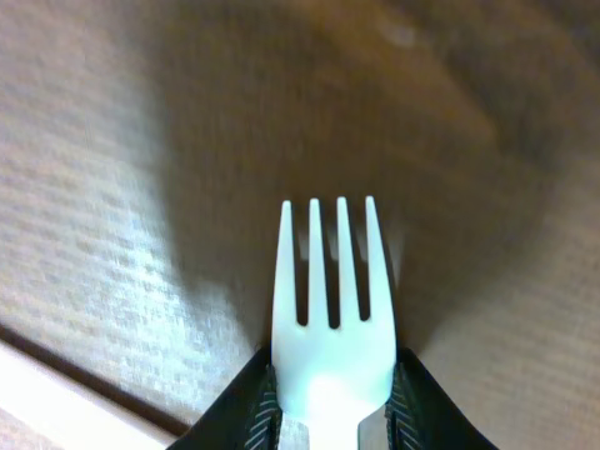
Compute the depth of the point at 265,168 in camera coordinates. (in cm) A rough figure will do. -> Looks like 8 cm.
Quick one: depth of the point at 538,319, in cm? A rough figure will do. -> Its depth is about 9 cm.
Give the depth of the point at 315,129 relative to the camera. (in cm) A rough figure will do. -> The camera is 7 cm from the point at 315,129.
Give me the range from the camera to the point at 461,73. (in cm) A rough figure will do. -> About 7 cm.
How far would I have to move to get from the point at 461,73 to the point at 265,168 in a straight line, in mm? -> That's roughly 38 mm.
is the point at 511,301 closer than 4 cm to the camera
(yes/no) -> no
